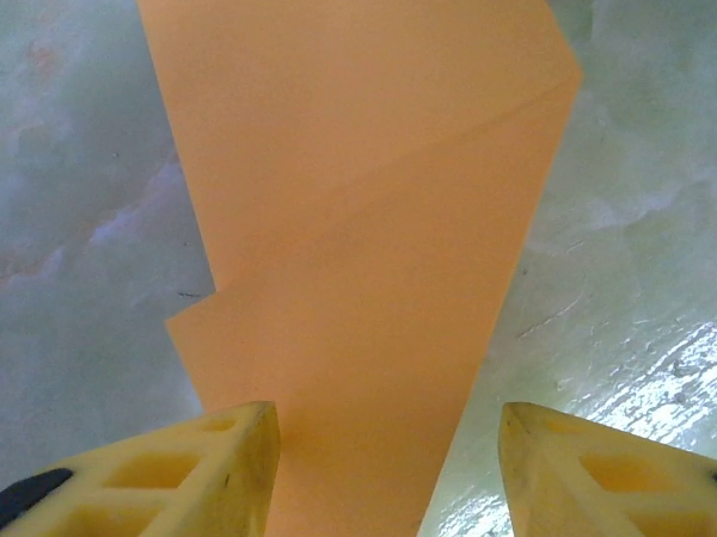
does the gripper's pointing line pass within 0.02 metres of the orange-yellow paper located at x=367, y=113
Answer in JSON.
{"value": false}
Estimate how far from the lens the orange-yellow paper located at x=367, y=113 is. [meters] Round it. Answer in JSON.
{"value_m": 0.13}
